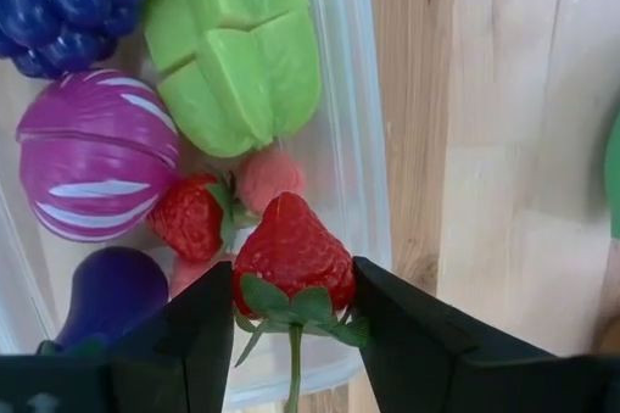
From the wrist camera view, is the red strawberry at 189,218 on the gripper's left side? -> yes
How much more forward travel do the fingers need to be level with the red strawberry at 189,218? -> 2.7 cm
